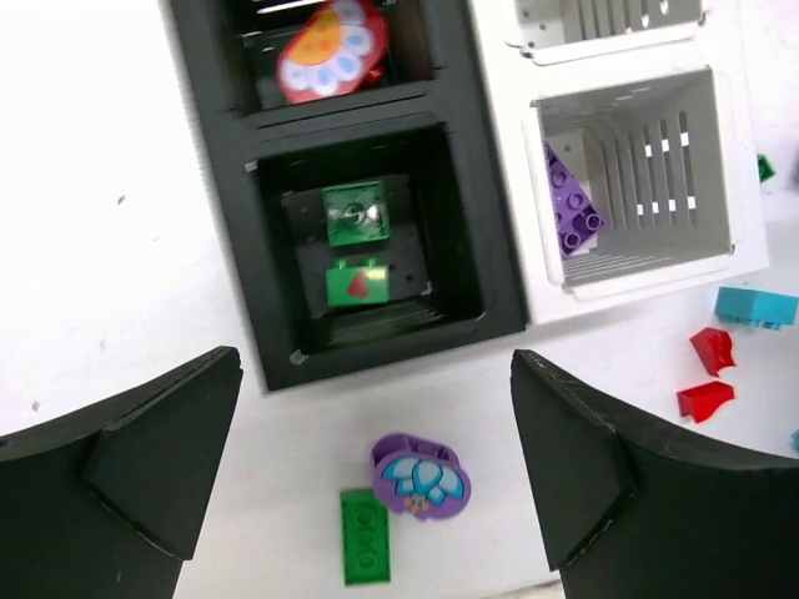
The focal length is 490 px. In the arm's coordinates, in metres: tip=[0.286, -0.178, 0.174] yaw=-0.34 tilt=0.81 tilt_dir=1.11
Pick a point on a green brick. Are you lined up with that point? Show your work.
Green brick: pixel (353, 286)
Spot straight below the gripper: (362, 334)
Error right in the picture ≈ -0.001 m
Error up in the picture ≈ 0.018 m
Picture right, in the arm's axes = (cos(yaw), sin(yaw)) = (cos(-0.34), sin(-0.34)) = (0.943, -0.333)
Picture up, in the arm's axes = (-sin(yaw), cos(yaw)) = (0.333, 0.943)
Move = error right * picture right + error up * picture up = -0.001 * (0.943, -0.333) + 0.018 * (0.333, 0.943) = (0.005, 0.017) m
Goal = tip + move = (0.286, -0.178) + (0.005, 0.017) = (0.291, -0.161) m
Length of the move = sqrt(0.005^2 + 0.017^2) = 0.018 m
Lined up (within 0.02 m)? 0.018 < 0.02, so yes
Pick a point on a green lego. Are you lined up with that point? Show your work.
Green lego: pixel (365, 518)
Spot straight below the gripper: (362, 334)
Error right in the picture ≈ 0.009 m
Error up in the picture ≈ -0.141 m
Picture right, in the arm's axes = (cos(yaw), sin(yaw)) = (cos(-0.34), sin(-0.34)) = (0.943, -0.333)
Picture up, in the arm's axes = (-sin(yaw), cos(yaw)) = (0.333, 0.943)
Move = error right * picture right + error up * picture up = 0.009 * (0.943, -0.333) + (-0.141) * (0.333, 0.943) = (-0.038, -0.136) m
Goal = tip + move = (0.286, -0.178) + (-0.038, -0.136) = (0.248, -0.314) m
Length of the move = sqrt((-0.038)^2 + (-0.136)^2) = 0.141 m
Lined up (within 0.02 m)? 0.141 >= 0.02, so no
